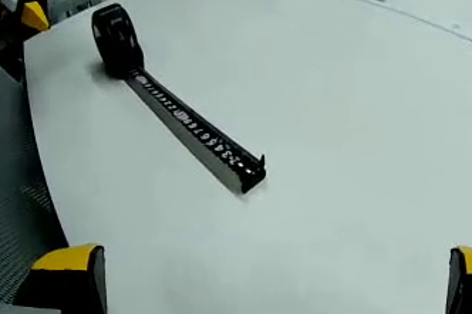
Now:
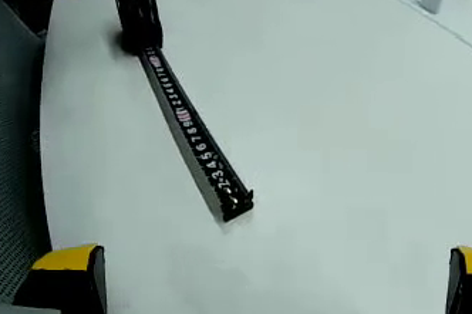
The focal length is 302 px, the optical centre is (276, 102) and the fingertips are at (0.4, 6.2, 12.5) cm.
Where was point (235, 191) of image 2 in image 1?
[247, 164]
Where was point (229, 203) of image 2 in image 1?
[245, 174]
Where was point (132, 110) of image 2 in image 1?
[128, 124]
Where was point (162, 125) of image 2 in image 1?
[162, 130]
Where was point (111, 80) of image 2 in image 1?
[102, 105]
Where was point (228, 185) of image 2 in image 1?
[239, 160]
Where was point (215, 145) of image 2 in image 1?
[218, 132]
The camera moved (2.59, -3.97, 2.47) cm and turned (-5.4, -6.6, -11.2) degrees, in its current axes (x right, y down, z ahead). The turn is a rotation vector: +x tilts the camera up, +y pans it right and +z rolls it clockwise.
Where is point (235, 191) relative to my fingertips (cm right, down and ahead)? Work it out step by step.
Match in image 1: (247, 164)
Lens distortion: small
With the camera's turn undone = (247, 164) rotated by (5.4, 6.6, 11.2) degrees = (273, 131)
Shift in y = 131 - 191 = -60 px
Pixels from centre = 131 - 102 = 29 px
Depth = (focal length * move down - pixels from centre * move ahead) / shift = (302 * (-3.97) - 29 * 2.47) / (-60) = (-1198.94 - 71.63) / (-60) = -1270.57 / (-60) = 21.2 cm
Right of the camera ≈ -3.0 cm
Down from the camera ≈ 6.5 cm
From the fingertips = (right, down, depth) - fingertips = (-3.0, 6.5, 21.2) - (0.4, 6.2, 12.5) = (-3.4, 0.3, 8.7) cm
Between the fingers? no
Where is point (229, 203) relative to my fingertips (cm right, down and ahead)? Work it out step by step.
Match in image 1: (245, 174)
Lens distortion: small
With the camera's turn undone = (245, 174) rotated by (5.4, 6.6, 11.2) degrees = (270, 140)
Shift in y = 140 - 203 = -63 px
Pixels from centre = 140 - 102 = 38 px
Depth = (focal length * move down - pixels from centre * move ahead) / shift = (302 * (-3.97) - 38 * 2.47) / (-63) = (-1198.94 - 93.86) / (-63) = -1292.8 / (-63) = 20.5 cm
Right of the camera ≈ -3.4 cm
Down from the camera ≈ 7.2 cm
From the fingertips = (right, down, depth) - fingertips = (-3.4, 7.2, 20.5) - (0.4, 6.2, 12.5) = (-3.8, 1.0, 8.0) cm
Between the fingers? no
